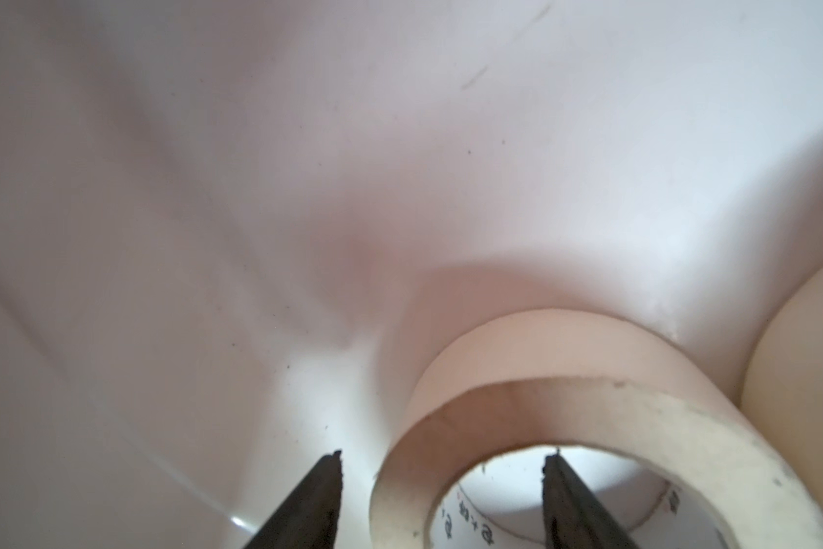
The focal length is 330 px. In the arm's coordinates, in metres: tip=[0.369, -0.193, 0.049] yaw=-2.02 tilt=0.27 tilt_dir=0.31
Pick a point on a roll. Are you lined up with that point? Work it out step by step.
Roll: pixel (820, 400)
Where the gripper would land: (436, 470)
Gap right in the image ≈ 0.093 m
Gap up in the image ≈ 0.027 m
Image right, in the arm's axes = (cos(yaw), sin(yaw)) = (cos(-2.02), sin(-2.02)) = (-0.434, -0.901)
Image up, in the arm's axes = (-sin(yaw), cos(yaw)) = (0.901, -0.434)
Move = gap right · image right + gap up · image up = 0.093 · (-0.434, -0.901) + 0.027 · (0.901, -0.434) = (-0.016, -0.096) m
Target = tip + move = (0.369, -0.193) + (-0.016, -0.096) = (0.353, -0.289) m
Length of the move = √((-0.016)² + (-0.096)²) = 0.097 m
Lined up (within 0.02 m)? 0.097 ≥ 0.02, so no
